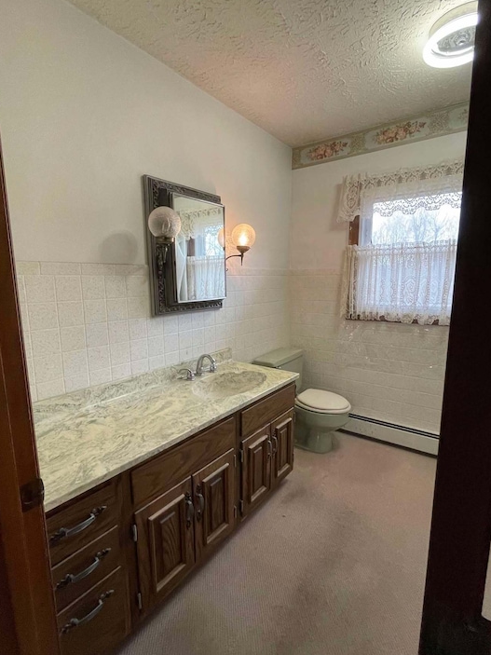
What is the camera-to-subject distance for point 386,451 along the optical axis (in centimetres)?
258

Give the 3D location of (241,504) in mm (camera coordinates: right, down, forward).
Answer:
(-21, 949, 1710)

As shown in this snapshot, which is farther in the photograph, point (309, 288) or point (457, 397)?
point (309, 288)

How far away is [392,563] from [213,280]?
5.94 ft

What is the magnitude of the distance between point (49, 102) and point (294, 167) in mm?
2026

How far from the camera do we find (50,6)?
1.25 m

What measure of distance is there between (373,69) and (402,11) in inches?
15.0

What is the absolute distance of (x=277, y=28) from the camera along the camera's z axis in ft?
4.81

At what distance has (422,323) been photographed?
2397mm

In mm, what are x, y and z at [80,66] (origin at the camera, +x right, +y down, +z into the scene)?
(-701, -1107, 1364)

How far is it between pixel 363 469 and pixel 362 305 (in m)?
1.25

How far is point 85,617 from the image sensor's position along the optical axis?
1.00 m

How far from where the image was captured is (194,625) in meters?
1.28

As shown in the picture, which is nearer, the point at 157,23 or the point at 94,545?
the point at 94,545

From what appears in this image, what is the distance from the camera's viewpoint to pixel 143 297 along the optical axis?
1.70m

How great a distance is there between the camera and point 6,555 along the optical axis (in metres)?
0.61

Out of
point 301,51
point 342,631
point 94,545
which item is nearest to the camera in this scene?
point 94,545

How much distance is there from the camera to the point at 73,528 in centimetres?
94

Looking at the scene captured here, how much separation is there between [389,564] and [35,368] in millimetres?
1883

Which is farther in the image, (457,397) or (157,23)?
(157,23)

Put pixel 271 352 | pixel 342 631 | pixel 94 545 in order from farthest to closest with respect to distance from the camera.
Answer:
pixel 271 352
pixel 342 631
pixel 94 545

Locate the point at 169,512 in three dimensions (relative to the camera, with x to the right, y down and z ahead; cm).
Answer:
(-30, 73, 125)

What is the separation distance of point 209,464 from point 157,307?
852 mm
